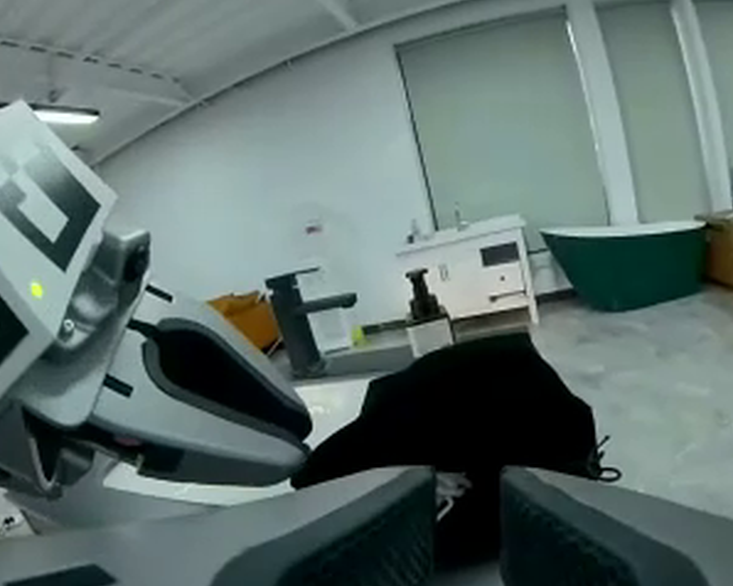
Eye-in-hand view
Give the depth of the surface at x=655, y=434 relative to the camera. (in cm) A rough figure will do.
That's 109 centimetres.
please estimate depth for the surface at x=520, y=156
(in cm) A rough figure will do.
The surface at x=520, y=156 sits about 292 centimetres away.
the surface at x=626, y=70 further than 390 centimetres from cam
No.
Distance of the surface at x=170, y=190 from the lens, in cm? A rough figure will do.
Depth: 410 centimetres.
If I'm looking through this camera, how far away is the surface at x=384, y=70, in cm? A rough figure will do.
Estimated at 307 centimetres.
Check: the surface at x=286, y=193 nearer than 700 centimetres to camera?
Yes.
